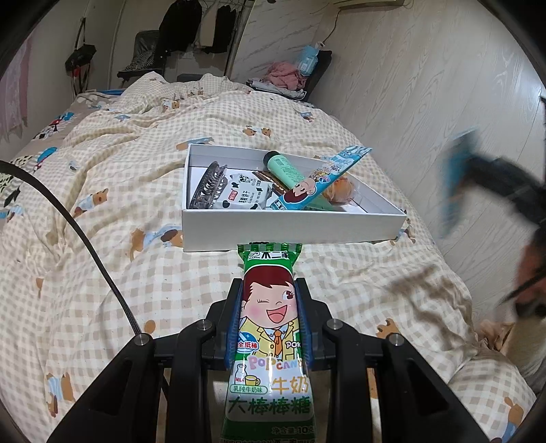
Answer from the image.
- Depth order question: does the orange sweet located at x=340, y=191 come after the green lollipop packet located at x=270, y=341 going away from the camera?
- yep
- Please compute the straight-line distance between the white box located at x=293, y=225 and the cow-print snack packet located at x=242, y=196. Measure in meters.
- 0.070 m
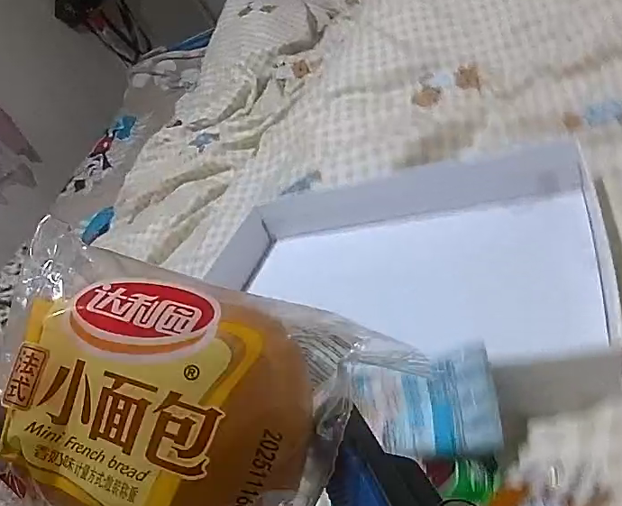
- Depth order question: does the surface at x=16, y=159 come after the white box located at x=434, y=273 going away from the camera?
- yep
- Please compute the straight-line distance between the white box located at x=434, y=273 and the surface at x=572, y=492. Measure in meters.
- 0.186 m
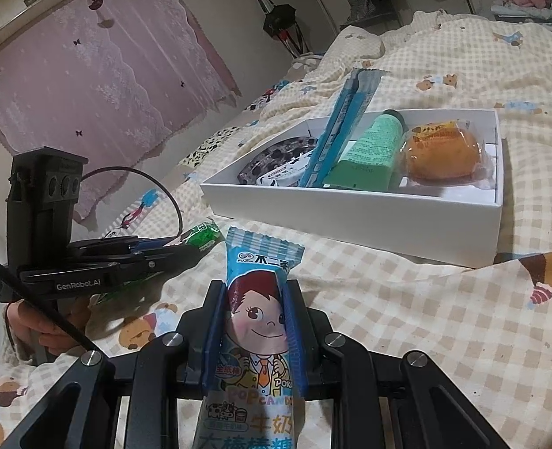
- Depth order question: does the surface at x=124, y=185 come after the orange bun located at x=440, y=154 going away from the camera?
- yep
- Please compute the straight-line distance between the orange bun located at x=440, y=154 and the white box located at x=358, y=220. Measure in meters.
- 0.095 m
